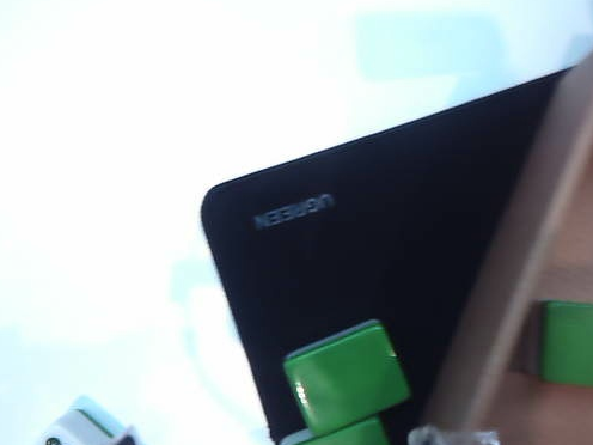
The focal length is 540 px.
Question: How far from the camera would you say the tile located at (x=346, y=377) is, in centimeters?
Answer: about 21.7 cm

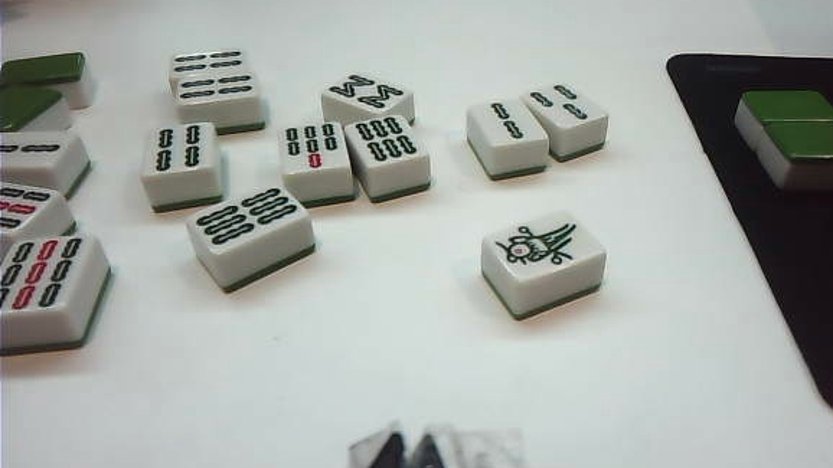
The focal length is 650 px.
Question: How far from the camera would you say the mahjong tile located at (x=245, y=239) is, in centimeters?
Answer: about 27.0 cm

